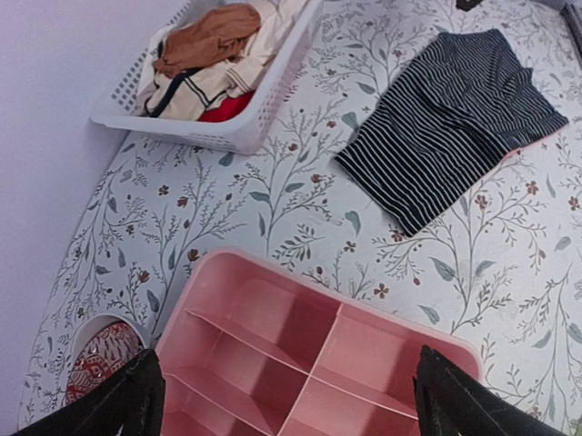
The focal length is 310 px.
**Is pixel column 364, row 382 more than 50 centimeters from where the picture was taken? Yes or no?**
no

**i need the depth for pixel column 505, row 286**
roughly 25.1 centimeters

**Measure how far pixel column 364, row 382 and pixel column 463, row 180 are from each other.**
roughly 23.1 centimeters

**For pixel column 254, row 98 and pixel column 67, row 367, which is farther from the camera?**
pixel column 67, row 367

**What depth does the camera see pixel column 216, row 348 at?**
roughly 29.1 centimeters

